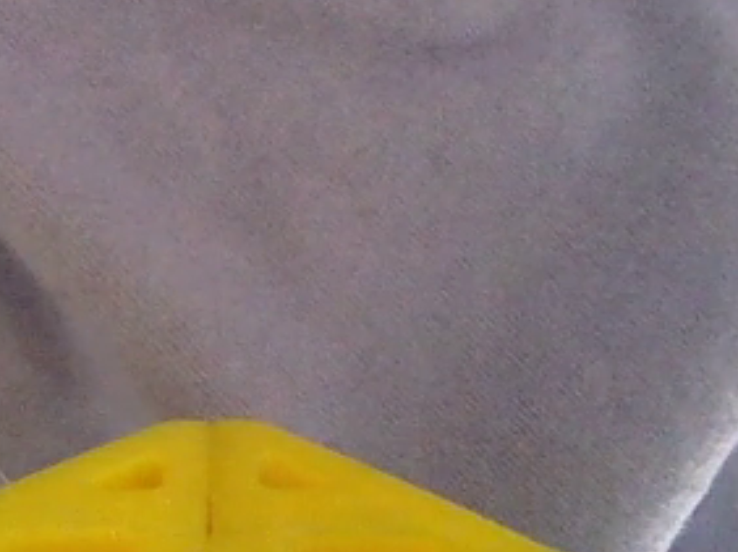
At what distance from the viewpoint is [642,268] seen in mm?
135

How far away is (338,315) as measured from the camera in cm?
12.0

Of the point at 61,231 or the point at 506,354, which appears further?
the point at 506,354

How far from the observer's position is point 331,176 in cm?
11.5

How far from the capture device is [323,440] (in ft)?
0.40

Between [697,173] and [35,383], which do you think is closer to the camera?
[35,383]

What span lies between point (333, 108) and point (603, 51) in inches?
1.36

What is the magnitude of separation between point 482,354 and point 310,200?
0.03 meters

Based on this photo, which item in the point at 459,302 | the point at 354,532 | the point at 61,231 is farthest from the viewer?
the point at 459,302

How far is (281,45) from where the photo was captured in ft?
0.36

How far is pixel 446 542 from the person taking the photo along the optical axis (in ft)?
0.24

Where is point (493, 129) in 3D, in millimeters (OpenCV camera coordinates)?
(14, -17, 122)

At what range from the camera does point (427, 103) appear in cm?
11.7

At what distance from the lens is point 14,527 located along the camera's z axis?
72mm

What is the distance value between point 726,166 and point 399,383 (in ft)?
0.17

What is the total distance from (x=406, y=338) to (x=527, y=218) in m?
0.02

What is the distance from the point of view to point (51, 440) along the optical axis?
4.31 inches

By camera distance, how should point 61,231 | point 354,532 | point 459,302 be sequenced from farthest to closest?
point 459,302 > point 61,231 > point 354,532

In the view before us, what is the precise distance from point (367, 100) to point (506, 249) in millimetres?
26

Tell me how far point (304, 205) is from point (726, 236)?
0.06 meters

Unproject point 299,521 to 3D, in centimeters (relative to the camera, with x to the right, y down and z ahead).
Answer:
(-0.5, 1.7, 7.6)

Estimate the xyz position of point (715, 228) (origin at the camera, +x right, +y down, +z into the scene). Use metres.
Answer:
(0.043, -0.006, 0.139)

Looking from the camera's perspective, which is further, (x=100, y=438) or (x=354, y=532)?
(x=100, y=438)
